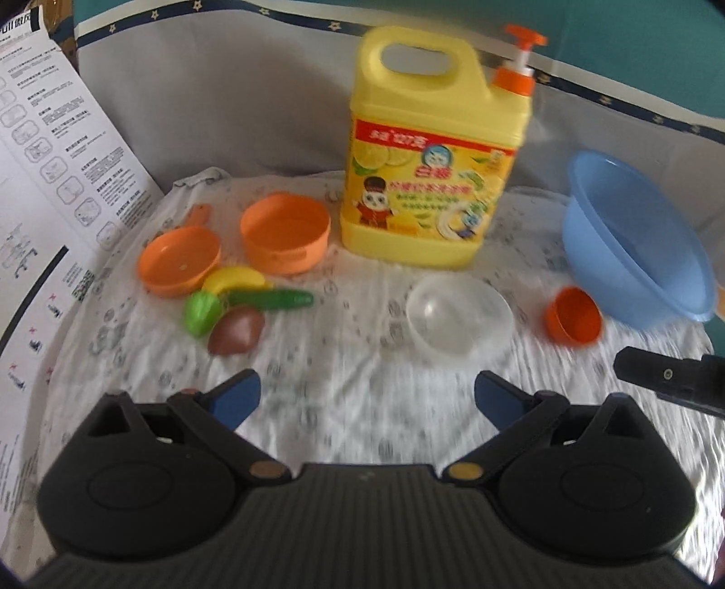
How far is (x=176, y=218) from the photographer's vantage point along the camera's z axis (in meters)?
0.359

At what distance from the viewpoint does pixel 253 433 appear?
0.734 feet

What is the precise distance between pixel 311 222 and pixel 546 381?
28.6cm

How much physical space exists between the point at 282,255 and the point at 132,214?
1.011 ft

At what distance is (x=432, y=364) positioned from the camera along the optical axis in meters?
0.278

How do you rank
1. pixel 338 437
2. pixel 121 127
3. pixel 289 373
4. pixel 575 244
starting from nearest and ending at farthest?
pixel 338 437 < pixel 289 373 < pixel 575 244 < pixel 121 127

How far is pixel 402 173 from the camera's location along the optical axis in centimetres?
27.4

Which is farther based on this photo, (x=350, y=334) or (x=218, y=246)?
(x=218, y=246)

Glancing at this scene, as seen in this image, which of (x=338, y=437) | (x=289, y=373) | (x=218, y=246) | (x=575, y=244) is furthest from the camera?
(x=575, y=244)

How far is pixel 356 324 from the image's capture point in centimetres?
29.6

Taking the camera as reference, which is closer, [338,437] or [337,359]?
[338,437]

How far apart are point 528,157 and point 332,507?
476 mm

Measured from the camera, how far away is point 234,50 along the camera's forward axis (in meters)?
0.322

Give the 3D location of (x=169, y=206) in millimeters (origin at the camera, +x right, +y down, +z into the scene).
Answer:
(-254, -109, 373)

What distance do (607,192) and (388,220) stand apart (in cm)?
36.3

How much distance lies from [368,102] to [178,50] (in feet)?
1.059

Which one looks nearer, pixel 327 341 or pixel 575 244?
pixel 327 341

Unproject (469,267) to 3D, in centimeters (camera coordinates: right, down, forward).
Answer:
(11.3, -2.6, 35.6)

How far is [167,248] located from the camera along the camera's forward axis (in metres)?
0.324

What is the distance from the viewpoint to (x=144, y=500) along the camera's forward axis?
0.043m

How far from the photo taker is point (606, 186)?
1.284 ft

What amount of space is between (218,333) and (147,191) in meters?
0.360

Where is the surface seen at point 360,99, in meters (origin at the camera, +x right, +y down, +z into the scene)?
(-0.004, -0.151, 0.237)
